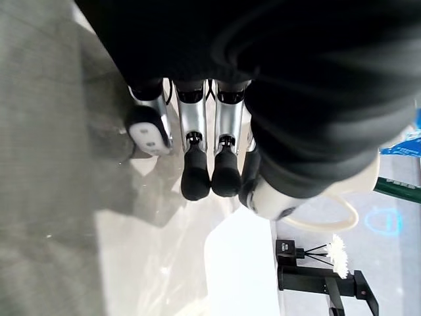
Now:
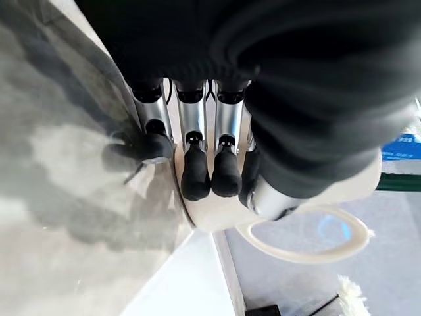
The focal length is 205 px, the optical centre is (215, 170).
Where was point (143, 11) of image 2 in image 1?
on the gripper
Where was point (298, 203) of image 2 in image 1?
on the gripper
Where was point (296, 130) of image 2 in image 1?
on the gripper
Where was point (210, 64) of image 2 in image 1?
on the gripper
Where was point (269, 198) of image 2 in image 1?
on the gripper
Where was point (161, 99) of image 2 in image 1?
on the gripper
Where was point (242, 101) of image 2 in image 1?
on the gripper
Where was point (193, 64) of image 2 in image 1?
on the gripper
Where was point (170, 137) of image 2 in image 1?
on the gripper
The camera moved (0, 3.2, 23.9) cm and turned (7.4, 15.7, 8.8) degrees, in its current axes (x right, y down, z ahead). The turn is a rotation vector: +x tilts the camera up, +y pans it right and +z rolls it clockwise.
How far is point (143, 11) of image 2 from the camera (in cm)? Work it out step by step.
Same point in image 1: it moves with the camera, so can't triangulate
Depth: about 4.7 cm
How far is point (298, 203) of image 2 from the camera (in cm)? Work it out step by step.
Same point in image 1: it moves with the camera, so can't triangulate
Depth: about 9.3 cm
